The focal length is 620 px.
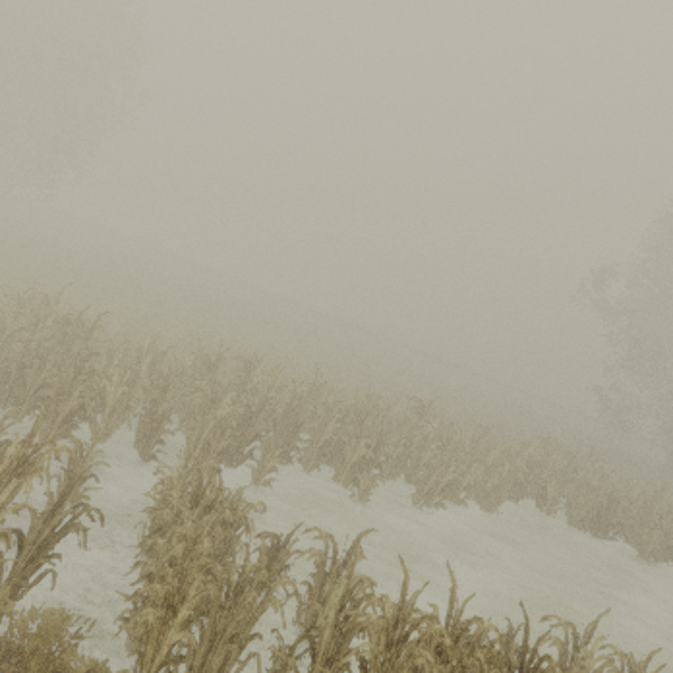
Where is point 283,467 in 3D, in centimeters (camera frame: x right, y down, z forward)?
(-112, 288, 1505)

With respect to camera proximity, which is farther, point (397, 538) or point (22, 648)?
point (397, 538)

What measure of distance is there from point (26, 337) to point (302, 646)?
7799 millimetres

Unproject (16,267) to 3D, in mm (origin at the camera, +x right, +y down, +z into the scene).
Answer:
(-11359, -2674, 23512)

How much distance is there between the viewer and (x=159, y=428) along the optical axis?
12.4 metres

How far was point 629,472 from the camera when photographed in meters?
29.9

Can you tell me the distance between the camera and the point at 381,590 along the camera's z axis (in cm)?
1204

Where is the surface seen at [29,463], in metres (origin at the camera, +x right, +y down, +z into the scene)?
(-3.11, 1.23, 7.05)

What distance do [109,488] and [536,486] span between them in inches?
539

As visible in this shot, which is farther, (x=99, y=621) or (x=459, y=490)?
(x=459, y=490)

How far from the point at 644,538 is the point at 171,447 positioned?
13.2 m

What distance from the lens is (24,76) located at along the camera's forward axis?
107 feet

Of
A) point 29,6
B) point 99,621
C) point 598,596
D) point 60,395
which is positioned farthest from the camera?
point 29,6

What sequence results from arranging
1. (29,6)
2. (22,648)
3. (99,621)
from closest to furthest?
1. (22,648)
2. (99,621)
3. (29,6)

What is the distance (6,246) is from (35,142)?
256 inches

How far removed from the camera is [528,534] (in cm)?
1809

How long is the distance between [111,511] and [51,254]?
77.5 feet

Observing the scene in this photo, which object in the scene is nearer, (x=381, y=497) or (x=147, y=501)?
(x=147, y=501)

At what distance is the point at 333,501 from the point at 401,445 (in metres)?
2.59

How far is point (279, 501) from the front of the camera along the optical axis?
13782 mm

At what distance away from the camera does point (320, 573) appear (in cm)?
894
